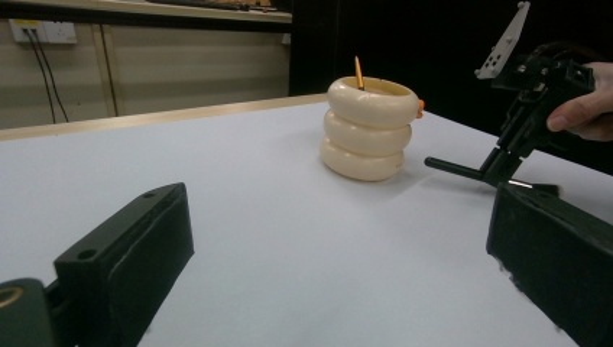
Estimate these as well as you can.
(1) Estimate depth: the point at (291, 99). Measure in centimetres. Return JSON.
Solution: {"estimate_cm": 67.2}
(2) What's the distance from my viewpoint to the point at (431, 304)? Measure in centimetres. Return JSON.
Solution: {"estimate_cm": 21.9}
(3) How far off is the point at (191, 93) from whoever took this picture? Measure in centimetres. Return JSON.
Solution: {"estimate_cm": 158.5}
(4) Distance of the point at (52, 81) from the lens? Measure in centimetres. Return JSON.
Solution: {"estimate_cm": 118.2}
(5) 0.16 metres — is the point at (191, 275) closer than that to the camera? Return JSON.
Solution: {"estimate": false}
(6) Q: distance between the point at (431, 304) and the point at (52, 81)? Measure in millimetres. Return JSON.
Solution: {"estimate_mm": 1494}
